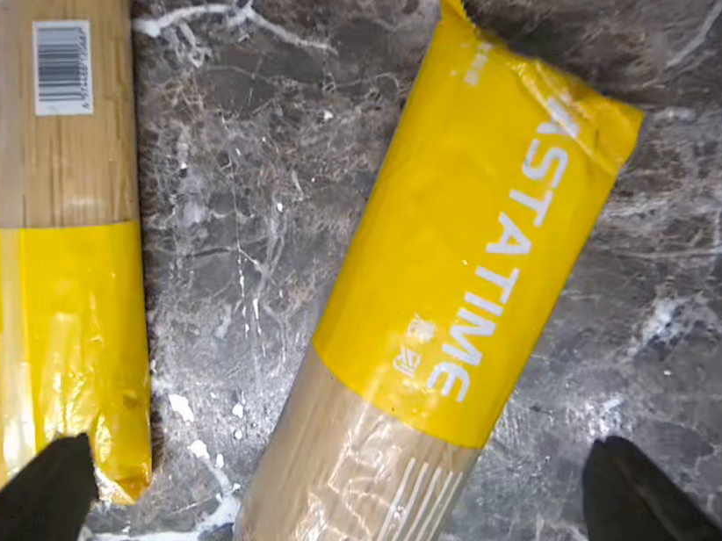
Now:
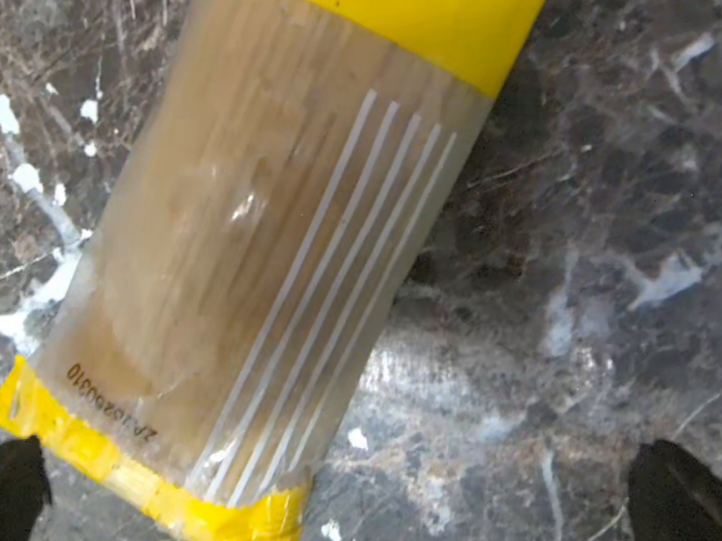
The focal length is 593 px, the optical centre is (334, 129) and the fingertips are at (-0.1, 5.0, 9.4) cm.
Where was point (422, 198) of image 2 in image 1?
[443, 508]
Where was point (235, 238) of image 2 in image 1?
[336, 534]
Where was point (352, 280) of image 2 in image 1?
out of view
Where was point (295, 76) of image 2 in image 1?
[369, 447]
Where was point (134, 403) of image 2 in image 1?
out of view
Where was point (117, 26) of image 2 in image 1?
[254, 361]
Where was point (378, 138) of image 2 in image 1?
[417, 482]
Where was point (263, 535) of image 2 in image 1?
out of view
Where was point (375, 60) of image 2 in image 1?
[414, 441]
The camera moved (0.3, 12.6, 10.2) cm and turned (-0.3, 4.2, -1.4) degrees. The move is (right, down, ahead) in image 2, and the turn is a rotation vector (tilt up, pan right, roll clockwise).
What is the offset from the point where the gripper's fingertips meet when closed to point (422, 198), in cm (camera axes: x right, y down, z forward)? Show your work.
Same point in image 1: (443, 508)
Lens distortion: small, but non-square pixels can throw off triangulation
Estimated depth ~ 13.7 cm
Right of the camera = (x - centre x) * depth / focal length = (422 - 334) * 13.7 / 593 = 2.0 cm
Down from the camera = (y - centre y) * depth / focal length = (198 - 129) * 13.7 / 593 = 1.6 cm
From the fingertips = (right, down, depth) - fingertips = (2.0, 1.6, 13.7) - (-0.1, 5.0, 9.4) = (2.1, -3.4, 4.3) cm
Between the fingers? no
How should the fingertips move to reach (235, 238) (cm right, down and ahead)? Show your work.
Same point in image 1: (336, 534)
Lens distortion: small, but non-square pixels can throw off triangulation
Estimated depth ~ 13.4 cm
Right of the camera ~ -2.2 cm
Down from the camera ~ 2.3 cm
From the fingertips = (right, down, depth) - fingertips = (-2.2, 2.3, 13.4) - (-0.1, 5.0, 9.4) = (-2.1, -2.7, 4.0) cm
Between the fingers? no
